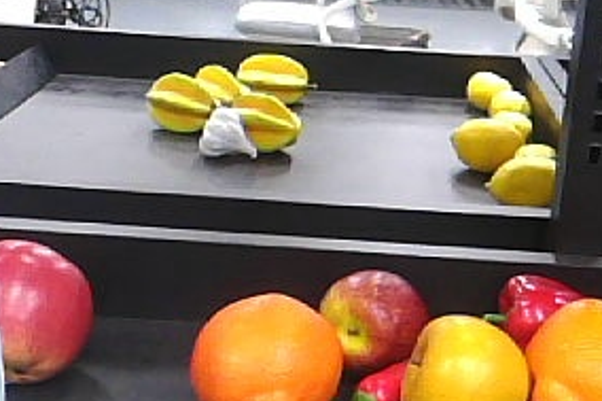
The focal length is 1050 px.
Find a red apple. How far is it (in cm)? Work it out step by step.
Position in the image: (39, 293)
Edge pixels: (20, 241), (60, 373)
Size in the image = sqrt((60 - 20)**2 + (373 - 241)**2) = 138 px
Real size ~ 9.3 cm
Distance = focal length * real size / size in the image = 1050 * 9.3 / 138 = 70.8 cm
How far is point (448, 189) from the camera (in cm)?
117.6
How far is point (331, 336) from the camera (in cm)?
67.5
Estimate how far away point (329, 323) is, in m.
0.685
